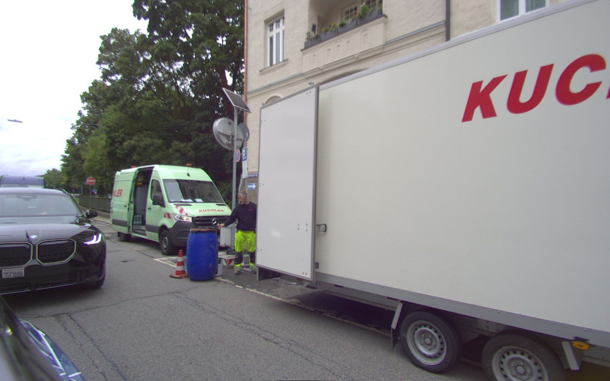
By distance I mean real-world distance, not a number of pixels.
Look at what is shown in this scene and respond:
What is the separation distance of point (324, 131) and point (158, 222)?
22.7 ft

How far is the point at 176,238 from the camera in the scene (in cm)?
821

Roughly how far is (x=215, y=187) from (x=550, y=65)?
9188mm

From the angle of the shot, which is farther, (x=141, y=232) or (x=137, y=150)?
(x=137, y=150)

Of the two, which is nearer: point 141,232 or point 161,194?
point 161,194

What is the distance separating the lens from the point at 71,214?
6692 mm

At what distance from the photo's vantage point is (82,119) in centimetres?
5470

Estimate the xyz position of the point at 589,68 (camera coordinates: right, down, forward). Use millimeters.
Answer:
(1935, -784, 2119)

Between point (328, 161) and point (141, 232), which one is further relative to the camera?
point (141, 232)

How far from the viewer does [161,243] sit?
867 cm

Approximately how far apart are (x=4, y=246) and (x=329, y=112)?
449cm

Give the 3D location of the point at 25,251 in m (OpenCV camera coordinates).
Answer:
(-3.63, 0.80, 4.19)

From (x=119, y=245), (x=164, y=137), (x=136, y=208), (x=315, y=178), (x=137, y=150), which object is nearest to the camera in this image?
(x=315, y=178)

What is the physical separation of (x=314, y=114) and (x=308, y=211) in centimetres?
112

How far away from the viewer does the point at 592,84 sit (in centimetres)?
210

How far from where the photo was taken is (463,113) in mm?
2657

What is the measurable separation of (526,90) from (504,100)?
0.14 meters

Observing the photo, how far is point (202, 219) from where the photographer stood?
8394mm

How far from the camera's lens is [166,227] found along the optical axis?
28.7ft

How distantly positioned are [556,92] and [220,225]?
6951 mm

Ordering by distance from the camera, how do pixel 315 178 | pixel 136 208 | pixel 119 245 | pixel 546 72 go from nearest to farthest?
pixel 546 72 → pixel 315 178 → pixel 119 245 → pixel 136 208

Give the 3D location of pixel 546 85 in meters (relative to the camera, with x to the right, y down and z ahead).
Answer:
(1.77, -0.73, 2.28)

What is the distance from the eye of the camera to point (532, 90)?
91.8 inches
